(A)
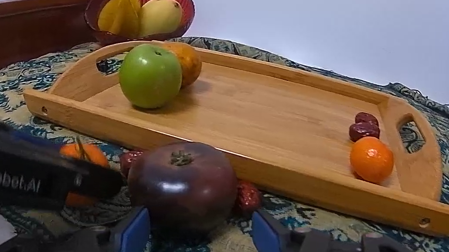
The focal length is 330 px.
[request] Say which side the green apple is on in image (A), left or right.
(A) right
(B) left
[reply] B
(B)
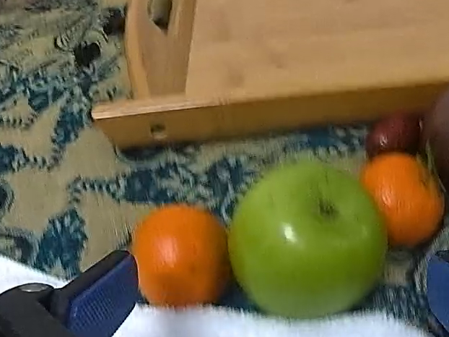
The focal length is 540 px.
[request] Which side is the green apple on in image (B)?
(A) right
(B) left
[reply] A
